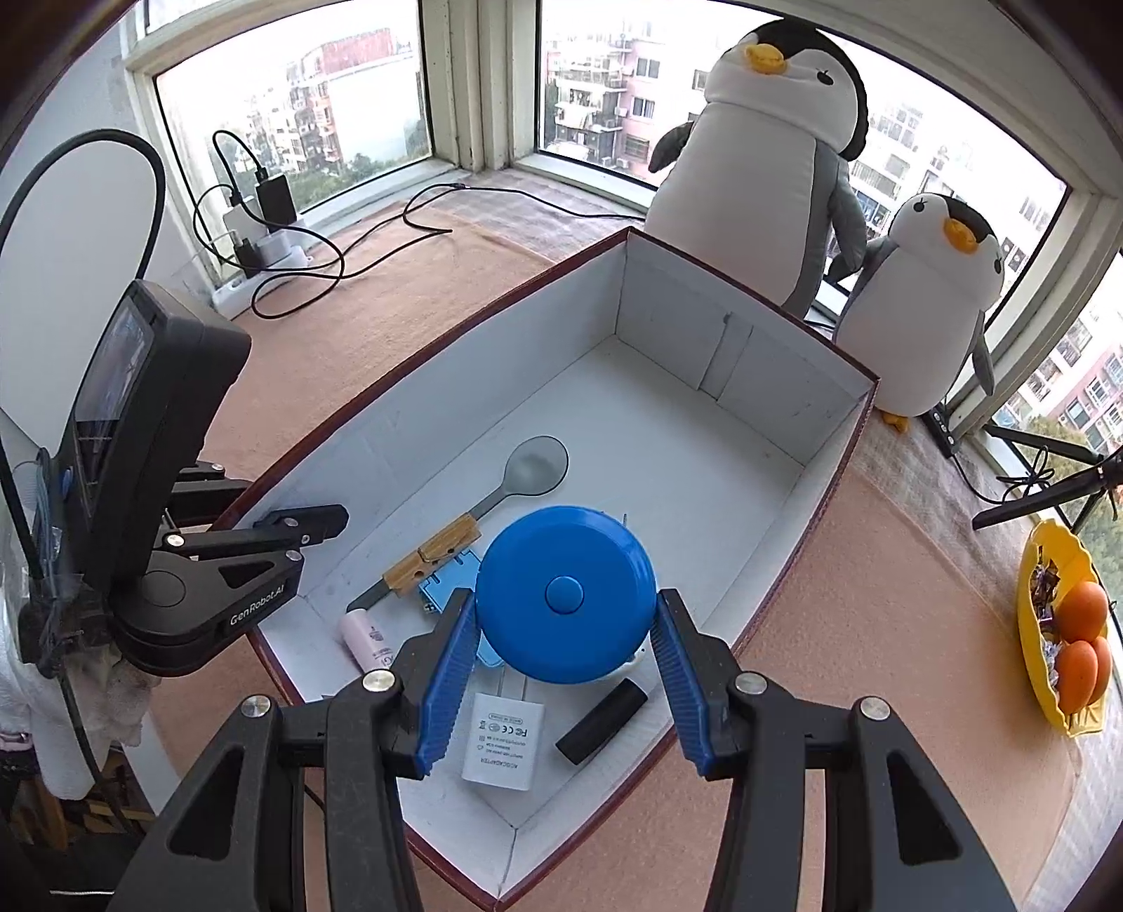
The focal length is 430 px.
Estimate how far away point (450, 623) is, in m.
0.10
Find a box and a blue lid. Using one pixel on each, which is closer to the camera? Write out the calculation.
Box: at (703, 416), depth ≈ 30.7 cm
Blue lid: at (563, 584), depth ≈ 11.2 cm
Depths: 11.2 < 30.7
Closer: blue lid
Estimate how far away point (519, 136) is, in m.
0.49
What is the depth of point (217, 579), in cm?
11.1
